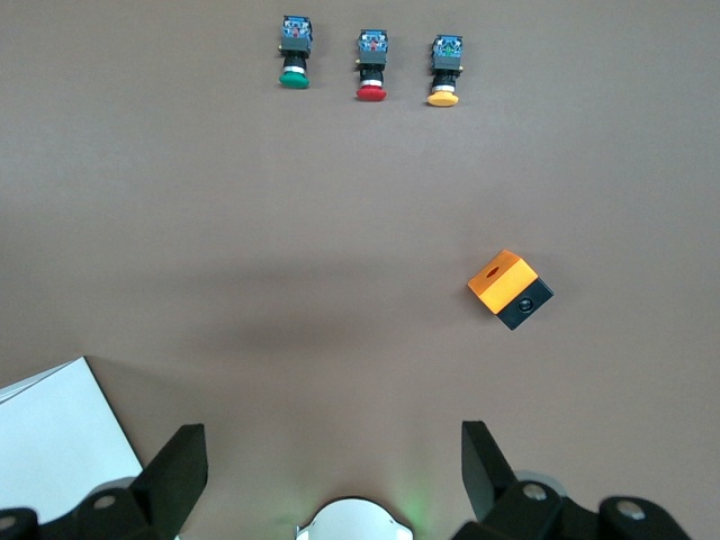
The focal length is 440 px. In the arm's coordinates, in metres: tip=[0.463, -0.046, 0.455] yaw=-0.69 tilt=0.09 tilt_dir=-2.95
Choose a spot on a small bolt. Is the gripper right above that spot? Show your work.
Small bolt: at (628, 509)
Where the gripper would land: (371, 252)
Gap right in the picture ≈ 0.073 m
Gap up in the picture ≈ 0.020 m (measured in the arm's xy plane; from this camera angle, the point appears below the landing spot)
Picture right, in the arm's axes = (cos(yaw), sin(yaw)) = (cos(-0.69), sin(-0.69)) = (0.771, -0.637)
Picture up, in the arm's axes = (-sin(yaw), cos(yaw)) = (0.637, 0.771)
Move = gap right × picture right + gap up × picture up = 0.073 × (0.771, -0.637) + 0.020 × (0.637, 0.771) = (0.069, -0.031) m
Goal = tip + move = (0.463, -0.046) + (0.069, -0.031) = (0.532, -0.077) m
Distance to move = √(0.069² + (-0.031)²) = 0.076 m
Lined up (within 0.02 m)? 0.076 ≥ 0.02, so no
